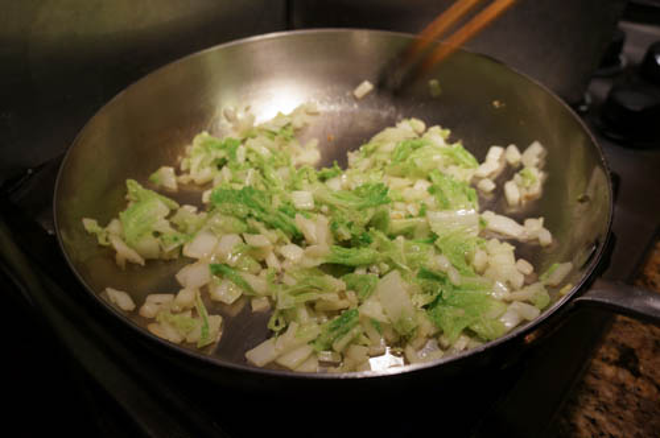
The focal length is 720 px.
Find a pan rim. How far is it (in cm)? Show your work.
Position in the image: (342, 376)
Edges: (53, 210), (607, 238)
Apparent span = sqrt((607 - 53)^2 + (238 - 210)^2) = 555 px
Real span: about 29.5 cm
Distance from the camera = focal length * real span / apparent span = 720 * 29.5 / 555 = 38.3 cm
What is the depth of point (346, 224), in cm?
46.6
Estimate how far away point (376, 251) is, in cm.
46.1
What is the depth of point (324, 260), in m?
0.45
